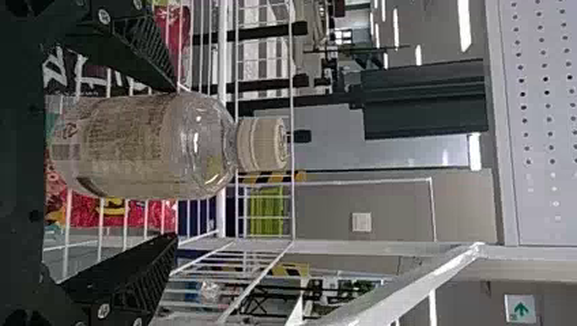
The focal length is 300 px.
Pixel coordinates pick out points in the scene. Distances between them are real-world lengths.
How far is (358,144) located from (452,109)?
2.761 feet

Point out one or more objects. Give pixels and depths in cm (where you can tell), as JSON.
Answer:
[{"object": "ribbed cream cap", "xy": [263, 144], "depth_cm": 15.4}, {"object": "clear bottle", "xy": [128, 146]}]

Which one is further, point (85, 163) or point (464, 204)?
point (464, 204)

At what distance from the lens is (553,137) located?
13.21 inches

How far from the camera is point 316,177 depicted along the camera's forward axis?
2.107m

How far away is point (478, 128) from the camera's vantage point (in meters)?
1.247

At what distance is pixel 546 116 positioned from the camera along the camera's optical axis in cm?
33.9

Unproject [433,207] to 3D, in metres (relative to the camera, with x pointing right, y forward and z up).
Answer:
(0.890, 1.866, -0.289)

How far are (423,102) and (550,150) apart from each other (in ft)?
3.295

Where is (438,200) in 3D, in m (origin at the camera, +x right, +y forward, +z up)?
(0.942, 1.899, -0.250)

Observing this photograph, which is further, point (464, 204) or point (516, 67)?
point (464, 204)

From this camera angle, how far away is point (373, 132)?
138.2cm

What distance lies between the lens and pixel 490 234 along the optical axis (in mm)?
1810

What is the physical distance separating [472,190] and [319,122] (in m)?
1.102

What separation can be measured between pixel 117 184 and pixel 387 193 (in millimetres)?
1947

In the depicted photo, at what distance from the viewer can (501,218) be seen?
0.338 m

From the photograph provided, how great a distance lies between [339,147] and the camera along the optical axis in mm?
2086

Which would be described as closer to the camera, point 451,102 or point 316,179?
point 451,102
